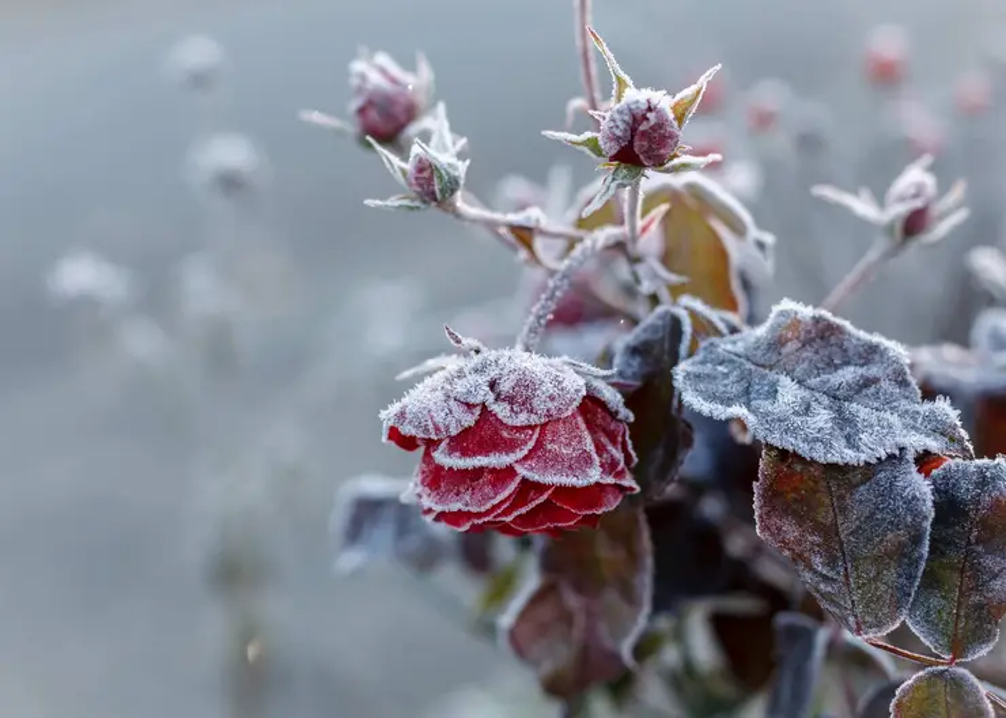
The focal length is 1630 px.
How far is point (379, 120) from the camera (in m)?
0.376
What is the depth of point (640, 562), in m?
0.375
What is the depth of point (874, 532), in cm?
30.7
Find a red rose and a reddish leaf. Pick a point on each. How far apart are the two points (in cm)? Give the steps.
Red rose: at (514, 445), depth ≈ 31.7 cm
Reddish leaf: at (848, 533), depth ≈ 31.0 cm
Difference in the image plane ≈ 6.6 cm
Depth difference = 31.7 - 31.0 = 0.7 cm
Straight-line distance = √(difference in the image plane² + depth difference²) = √(6.6² + 0.7²) = 6.6 cm
